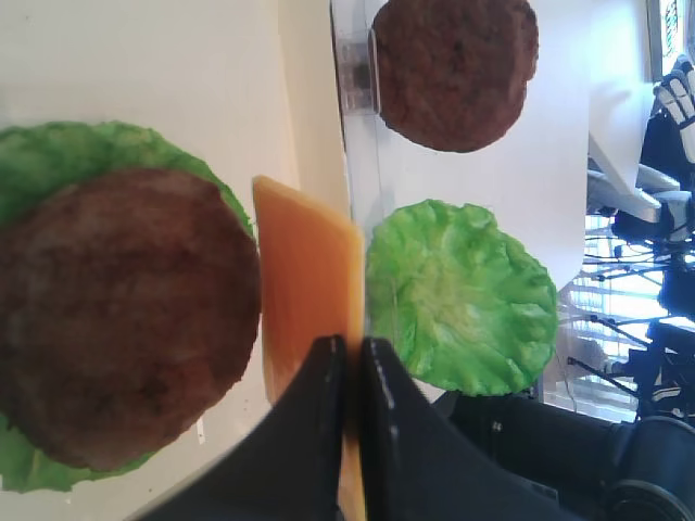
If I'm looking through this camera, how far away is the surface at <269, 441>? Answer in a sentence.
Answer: From the lens, the surface at <269, 441> is about 76 mm away.
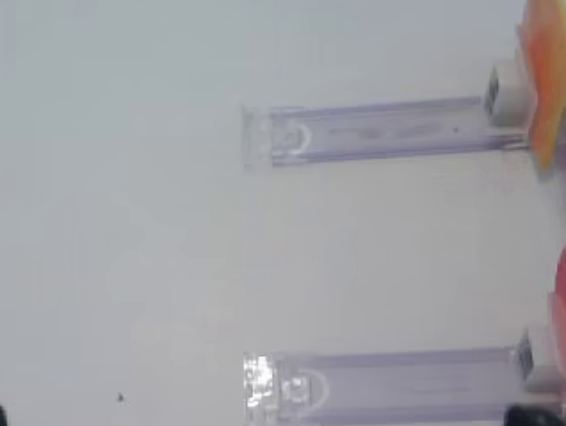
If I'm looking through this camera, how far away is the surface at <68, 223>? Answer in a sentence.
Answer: From the lens, the surface at <68, 223> is about 472 mm away.
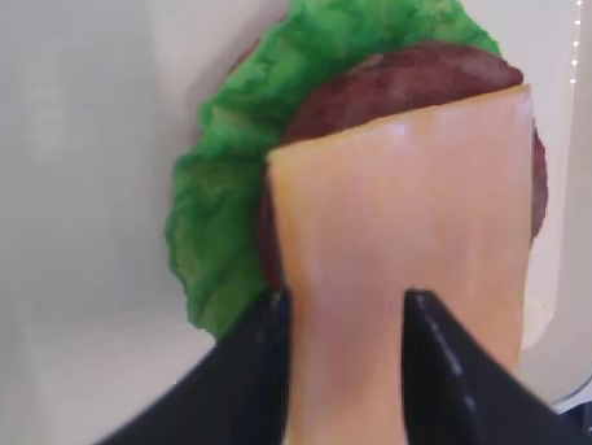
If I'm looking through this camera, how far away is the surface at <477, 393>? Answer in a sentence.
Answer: From the lens, the surface at <477, 393> is about 81 mm away.
